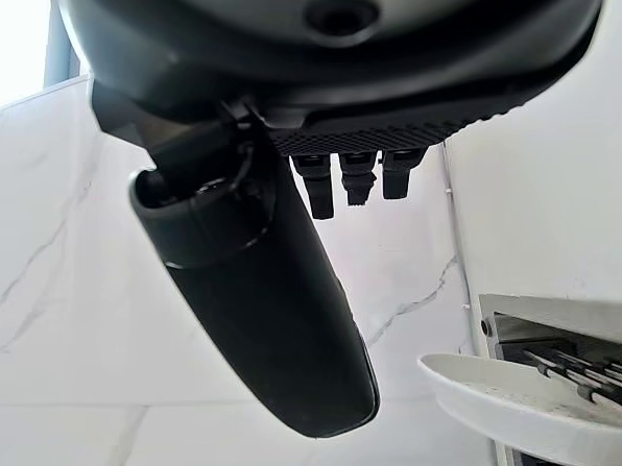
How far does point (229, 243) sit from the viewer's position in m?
0.065

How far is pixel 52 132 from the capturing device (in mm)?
883

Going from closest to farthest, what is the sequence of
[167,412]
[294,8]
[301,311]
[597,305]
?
[294,8] → [301,311] → [597,305] → [167,412]

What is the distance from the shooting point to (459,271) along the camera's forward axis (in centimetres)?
54.9

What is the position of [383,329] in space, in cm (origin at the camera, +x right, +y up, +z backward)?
(13.3, -18.0, -57.4)

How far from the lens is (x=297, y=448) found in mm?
548

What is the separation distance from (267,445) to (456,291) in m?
0.439

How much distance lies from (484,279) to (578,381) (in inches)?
10.03

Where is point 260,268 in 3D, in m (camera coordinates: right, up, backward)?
(-0.011, -0.008, -0.069)

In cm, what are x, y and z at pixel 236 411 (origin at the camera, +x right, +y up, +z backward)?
(-14.2, -33.8, -59.1)

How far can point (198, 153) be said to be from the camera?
61 millimetres

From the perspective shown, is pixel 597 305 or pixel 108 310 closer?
pixel 597 305

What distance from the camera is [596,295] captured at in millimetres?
214

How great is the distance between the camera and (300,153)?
0.082 meters

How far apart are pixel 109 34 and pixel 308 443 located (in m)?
0.640

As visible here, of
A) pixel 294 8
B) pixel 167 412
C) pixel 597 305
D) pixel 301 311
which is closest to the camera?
pixel 294 8

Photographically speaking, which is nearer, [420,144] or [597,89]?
[420,144]

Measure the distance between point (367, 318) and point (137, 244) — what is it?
0.542 metres

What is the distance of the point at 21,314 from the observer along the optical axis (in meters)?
0.797

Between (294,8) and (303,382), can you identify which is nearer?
(294,8)

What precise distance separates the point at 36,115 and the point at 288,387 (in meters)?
1.208

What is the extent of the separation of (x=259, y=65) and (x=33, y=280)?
1037 millimetres

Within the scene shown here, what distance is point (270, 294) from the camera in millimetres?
71
